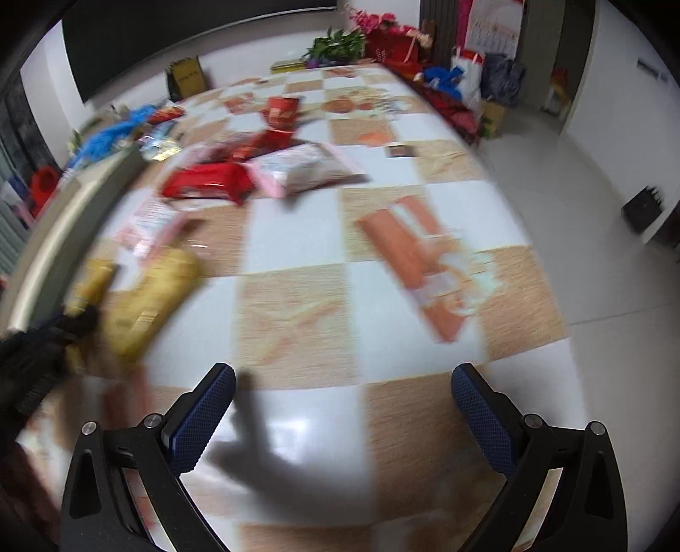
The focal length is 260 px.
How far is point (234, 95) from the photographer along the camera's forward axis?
0.326 metres

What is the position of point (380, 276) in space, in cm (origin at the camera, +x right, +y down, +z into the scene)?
(2.0, -0.8, 13.8)

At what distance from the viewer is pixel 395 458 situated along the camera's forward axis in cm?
9.3

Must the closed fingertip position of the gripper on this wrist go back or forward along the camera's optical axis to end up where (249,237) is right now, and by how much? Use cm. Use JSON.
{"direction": "forward", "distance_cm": 2.7}

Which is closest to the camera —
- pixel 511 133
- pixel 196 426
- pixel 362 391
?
pixel 196 426

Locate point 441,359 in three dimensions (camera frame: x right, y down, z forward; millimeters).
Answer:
(46, 32, 114)

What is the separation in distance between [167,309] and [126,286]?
6.2 centimetres

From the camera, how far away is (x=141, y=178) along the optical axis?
216 mm

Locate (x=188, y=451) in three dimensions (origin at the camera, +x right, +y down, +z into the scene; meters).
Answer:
(-0.050, 0.052, 0.062)

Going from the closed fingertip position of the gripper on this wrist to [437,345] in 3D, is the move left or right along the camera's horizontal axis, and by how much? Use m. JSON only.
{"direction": "right", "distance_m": 0.044}

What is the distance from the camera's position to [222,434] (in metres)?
0.099

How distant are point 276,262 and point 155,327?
0.270 feet

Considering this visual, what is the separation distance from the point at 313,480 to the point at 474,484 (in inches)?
2.82

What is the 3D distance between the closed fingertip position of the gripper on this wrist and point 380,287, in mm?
43

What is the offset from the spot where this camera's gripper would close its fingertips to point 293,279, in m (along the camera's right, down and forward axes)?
(-0.028, -0.043, 0.011)

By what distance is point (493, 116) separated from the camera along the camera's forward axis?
1122 millimetres

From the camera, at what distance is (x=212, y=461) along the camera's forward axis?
92 millimetres

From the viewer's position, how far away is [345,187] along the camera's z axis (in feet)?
0.579

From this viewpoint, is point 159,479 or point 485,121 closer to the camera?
point 159,479

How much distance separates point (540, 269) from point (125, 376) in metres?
0.265

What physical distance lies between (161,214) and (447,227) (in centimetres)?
19.6

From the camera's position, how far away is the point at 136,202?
0.192m

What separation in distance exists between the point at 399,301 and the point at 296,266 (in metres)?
0.059

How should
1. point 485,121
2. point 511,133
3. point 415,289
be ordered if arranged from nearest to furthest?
point 415,289 → point 485,121 → point 511,133

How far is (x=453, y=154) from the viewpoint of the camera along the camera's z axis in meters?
0.193

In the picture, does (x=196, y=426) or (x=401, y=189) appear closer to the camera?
(x=196, y=426)

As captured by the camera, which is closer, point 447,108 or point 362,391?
point 362,391
